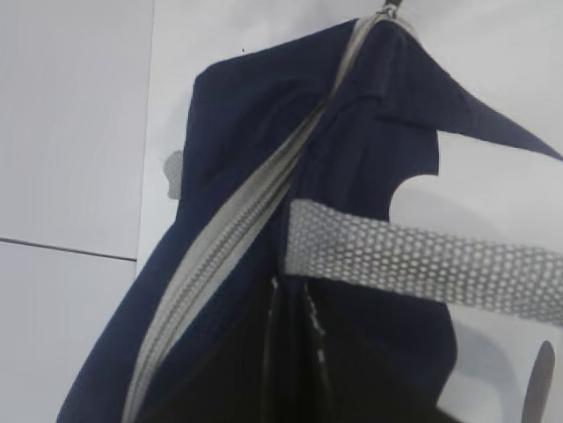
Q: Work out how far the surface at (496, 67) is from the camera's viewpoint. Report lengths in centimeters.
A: That's 28.6 centimeters.
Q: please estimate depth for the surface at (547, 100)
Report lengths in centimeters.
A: It's roughly 26.2 centimeters from the lens.
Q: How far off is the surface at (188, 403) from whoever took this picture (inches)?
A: Roughly 2.7 inches.
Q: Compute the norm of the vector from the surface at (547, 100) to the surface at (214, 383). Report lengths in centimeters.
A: About 26.9 centimeters apart.
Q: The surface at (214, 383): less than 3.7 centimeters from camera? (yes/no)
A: no
